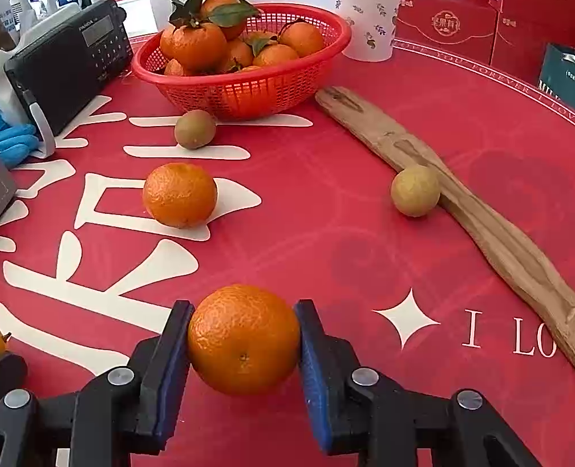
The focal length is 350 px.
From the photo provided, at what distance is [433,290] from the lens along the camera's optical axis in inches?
6.06

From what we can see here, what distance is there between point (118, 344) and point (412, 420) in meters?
0.133

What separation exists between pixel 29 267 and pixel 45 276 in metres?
0.020

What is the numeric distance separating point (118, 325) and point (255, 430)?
8.2 centimetres

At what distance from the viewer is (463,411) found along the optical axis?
6.8cm

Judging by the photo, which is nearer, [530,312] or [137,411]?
[137,411]

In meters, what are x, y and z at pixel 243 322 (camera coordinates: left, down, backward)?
(0.012, 0.025, -0.097)

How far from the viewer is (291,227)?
183 millimetres

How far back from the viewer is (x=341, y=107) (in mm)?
235

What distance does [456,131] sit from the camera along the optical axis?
22.6 centimetres

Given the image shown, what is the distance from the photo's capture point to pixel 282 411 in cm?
12.6

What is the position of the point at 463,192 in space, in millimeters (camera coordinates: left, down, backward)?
(-99, -22, -179)

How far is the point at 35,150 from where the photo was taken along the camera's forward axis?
0.253 m

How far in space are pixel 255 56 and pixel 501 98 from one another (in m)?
0.217

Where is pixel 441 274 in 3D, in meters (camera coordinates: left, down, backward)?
(-0.075, 0.020, -0.159)

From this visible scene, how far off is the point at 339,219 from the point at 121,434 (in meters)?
0.147

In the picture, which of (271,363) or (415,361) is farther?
(415,361)

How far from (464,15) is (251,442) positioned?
1342 mm

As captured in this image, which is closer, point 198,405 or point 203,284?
point 198,405

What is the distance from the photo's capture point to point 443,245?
6.65 inches

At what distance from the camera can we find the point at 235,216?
0.190 metres

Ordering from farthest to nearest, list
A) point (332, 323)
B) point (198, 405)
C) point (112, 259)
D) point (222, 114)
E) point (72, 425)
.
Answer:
point (222, 114)
point (112, 259)
point (332, 323)
point (198, 405)
point (72, 425)

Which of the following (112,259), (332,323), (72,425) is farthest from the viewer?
(112,259)
